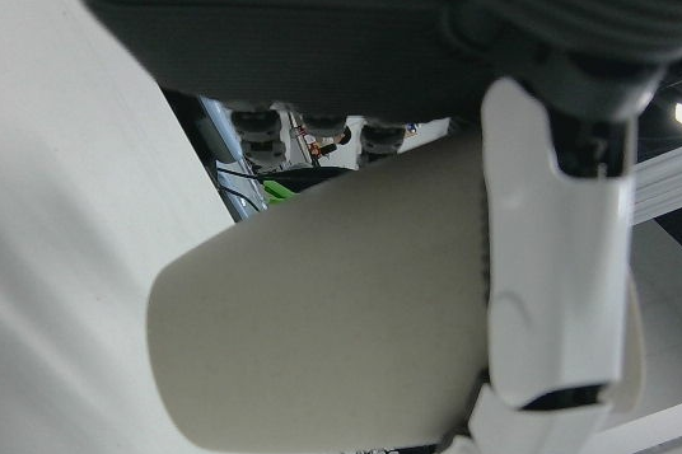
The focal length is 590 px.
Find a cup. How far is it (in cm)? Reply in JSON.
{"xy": [334, 341], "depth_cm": 11.2}
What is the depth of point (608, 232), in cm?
7.4
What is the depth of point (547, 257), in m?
0.08
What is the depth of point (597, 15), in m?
0.06
